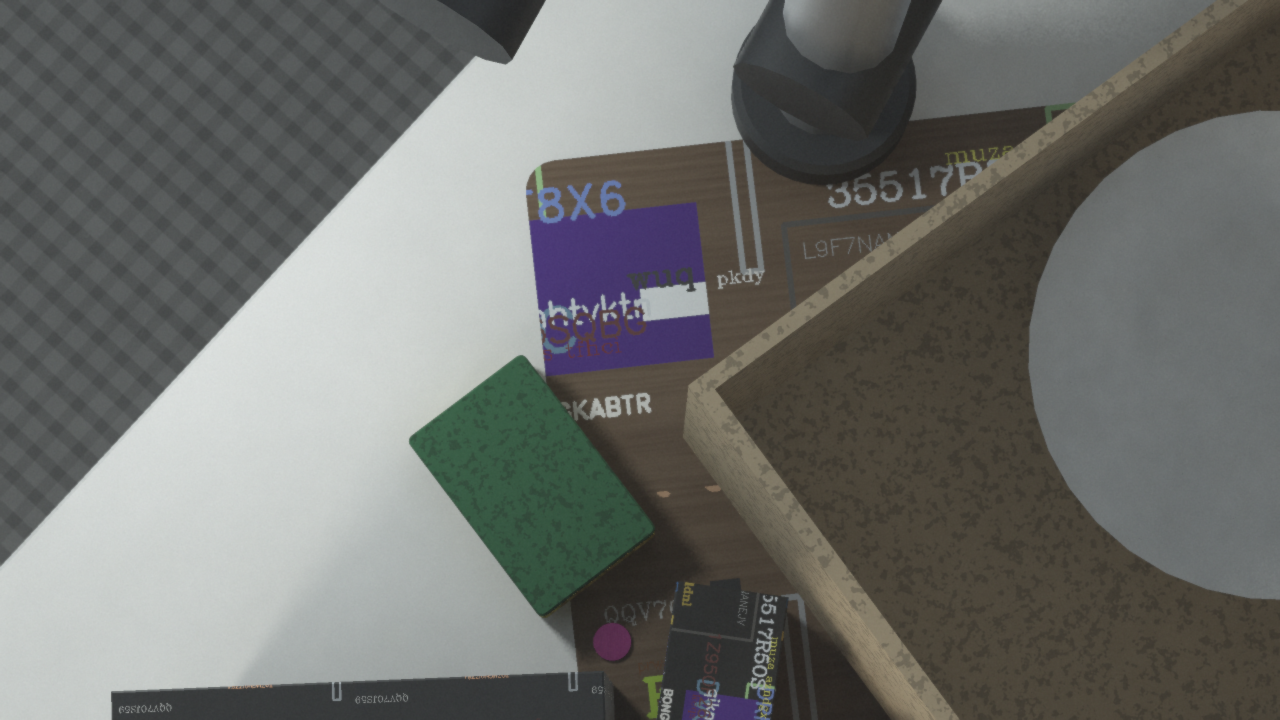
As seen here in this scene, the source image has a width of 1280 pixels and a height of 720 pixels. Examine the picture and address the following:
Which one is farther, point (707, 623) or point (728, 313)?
point (728, 313)

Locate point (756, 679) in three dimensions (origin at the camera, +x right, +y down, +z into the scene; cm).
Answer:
(5.4, 14.8, 135.0)

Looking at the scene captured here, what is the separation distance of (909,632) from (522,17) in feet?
1.569

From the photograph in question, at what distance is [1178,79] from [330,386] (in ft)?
1.463

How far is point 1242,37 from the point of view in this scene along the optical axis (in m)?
1.426

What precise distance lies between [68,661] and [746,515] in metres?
0.346

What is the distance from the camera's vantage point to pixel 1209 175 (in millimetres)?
1383

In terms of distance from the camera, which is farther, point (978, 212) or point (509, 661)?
point (509, 661)

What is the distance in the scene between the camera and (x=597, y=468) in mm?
1430

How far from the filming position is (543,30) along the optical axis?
1490mm

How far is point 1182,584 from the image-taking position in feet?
4.754

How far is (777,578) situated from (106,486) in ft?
1.115

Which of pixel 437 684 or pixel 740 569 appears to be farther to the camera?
pixel 740 569

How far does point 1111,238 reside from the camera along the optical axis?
4.545 feet

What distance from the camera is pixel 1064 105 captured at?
1483 mm

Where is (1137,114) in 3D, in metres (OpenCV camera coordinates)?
(0.244, -0.120, 1.423)

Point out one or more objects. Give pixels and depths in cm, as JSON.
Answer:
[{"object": "coin", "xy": [612, 641], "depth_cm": 144.7}]

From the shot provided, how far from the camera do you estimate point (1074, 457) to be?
4.503 ft
